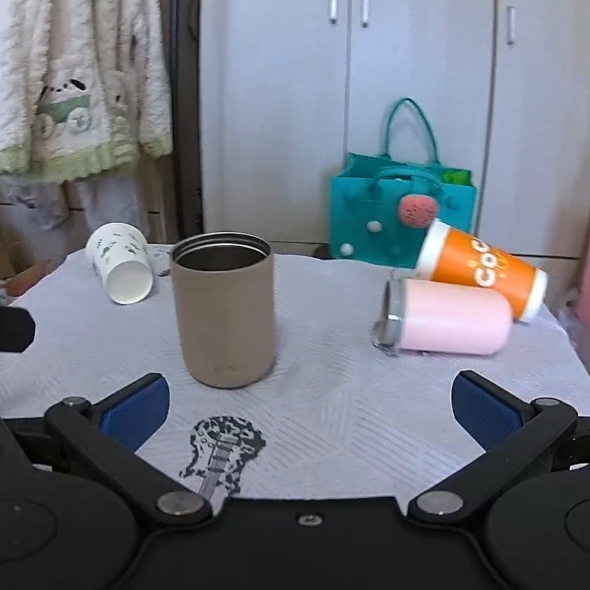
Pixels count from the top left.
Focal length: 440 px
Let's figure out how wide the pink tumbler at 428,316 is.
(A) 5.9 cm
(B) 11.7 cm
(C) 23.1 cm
A
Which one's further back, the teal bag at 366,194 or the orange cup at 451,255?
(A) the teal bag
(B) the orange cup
A
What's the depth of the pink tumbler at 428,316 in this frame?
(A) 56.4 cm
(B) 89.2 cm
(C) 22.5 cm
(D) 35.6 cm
D
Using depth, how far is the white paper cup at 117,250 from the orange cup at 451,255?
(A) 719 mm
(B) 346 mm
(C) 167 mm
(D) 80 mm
B
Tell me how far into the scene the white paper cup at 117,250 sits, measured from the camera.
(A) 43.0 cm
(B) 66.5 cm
A
